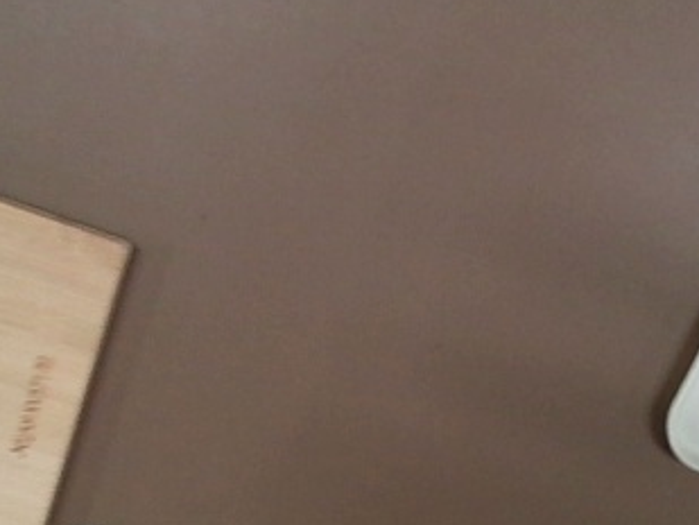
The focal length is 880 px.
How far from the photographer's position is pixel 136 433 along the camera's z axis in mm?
581

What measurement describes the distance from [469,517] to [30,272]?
0.322m

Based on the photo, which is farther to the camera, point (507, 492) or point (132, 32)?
point (507, 492)

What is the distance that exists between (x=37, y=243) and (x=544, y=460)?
0.349 meters

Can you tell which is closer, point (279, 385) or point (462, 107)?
point (462, 107)

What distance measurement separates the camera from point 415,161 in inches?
21.27

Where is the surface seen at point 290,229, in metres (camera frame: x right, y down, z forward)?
(-0.036, -0.020, 0.551)

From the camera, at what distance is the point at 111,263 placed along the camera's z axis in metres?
0.545

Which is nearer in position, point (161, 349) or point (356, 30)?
point (356, 30)

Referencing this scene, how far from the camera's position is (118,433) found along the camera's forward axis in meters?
0.581

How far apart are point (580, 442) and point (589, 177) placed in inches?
6.94

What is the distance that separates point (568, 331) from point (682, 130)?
0.478ft

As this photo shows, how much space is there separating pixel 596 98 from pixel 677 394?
0.664 feet

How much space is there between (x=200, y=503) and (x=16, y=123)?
0.876 ft

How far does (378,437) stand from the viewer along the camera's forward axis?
57.7 cm

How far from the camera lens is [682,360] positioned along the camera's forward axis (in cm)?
56.0

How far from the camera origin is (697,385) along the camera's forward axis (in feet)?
1.836

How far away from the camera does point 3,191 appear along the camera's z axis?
55.2 cm

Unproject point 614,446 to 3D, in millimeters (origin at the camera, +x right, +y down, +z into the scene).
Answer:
(177, 123, 573)

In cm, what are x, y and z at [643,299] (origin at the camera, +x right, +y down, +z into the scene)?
(19.0, 2.4, 55.3)

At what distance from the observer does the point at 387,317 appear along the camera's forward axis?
56.0cm
